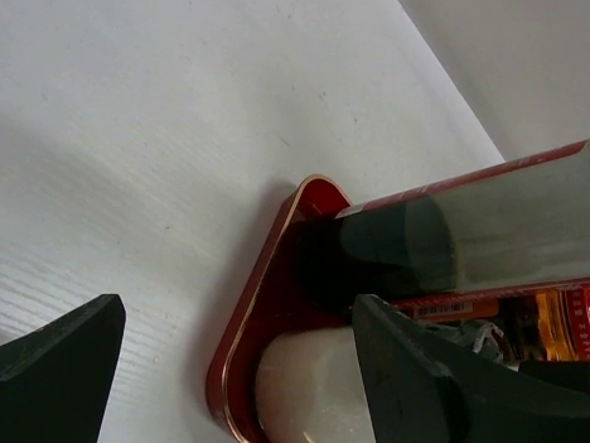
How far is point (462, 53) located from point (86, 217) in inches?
20.21

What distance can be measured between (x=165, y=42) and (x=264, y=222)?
0.11 meters

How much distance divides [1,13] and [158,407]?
176mm

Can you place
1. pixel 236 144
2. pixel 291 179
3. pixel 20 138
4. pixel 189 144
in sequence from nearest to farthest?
1. pixel 20 138
2. pixel 189 144
3. pixel 236 144
4. pixel 291 179

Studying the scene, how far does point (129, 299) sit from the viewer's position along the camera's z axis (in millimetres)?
207

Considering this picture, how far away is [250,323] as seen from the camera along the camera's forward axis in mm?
253

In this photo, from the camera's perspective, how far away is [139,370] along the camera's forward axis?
20.2 cm

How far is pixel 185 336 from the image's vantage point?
0.23m

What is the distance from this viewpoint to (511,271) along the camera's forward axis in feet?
0.72

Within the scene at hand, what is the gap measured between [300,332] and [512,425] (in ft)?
0.66

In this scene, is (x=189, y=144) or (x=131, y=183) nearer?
(x=131, y=183)

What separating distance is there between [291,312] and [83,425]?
0.18 m

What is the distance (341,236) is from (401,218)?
3.6 cm

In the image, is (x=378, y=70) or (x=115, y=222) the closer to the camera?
(x=115, y=222)

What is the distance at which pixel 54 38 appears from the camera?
0.684ft

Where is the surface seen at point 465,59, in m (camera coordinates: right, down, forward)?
(0.195, -0.185, 0.594)

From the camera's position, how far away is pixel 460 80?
2.017ft

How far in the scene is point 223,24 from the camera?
30.0 centimetres

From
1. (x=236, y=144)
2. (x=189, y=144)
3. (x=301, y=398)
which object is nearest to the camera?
(x=301, y=398)

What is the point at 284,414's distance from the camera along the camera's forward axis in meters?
0.23

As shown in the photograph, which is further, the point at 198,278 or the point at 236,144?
the point at 236,144

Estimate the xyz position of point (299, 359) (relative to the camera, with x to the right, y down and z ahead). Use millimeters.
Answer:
(2, 68, 242)

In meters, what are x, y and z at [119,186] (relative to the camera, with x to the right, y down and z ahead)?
(-0.079, -0.016, 0.216)
